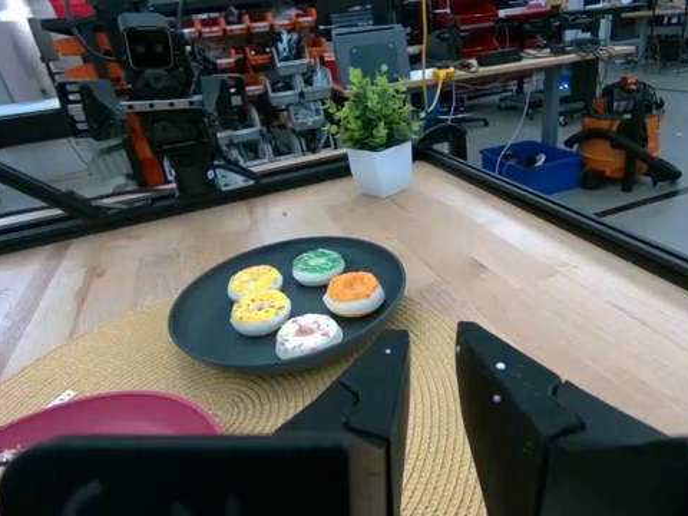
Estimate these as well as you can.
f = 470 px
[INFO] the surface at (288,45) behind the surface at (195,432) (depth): 172 centimetres
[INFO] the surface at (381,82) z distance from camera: 57 centimetres
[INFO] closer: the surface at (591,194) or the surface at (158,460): The surface at (158,460)
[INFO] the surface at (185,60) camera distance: 53 centimetres
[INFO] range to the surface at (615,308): 34 centimetres
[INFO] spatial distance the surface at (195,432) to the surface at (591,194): 273 centimetres
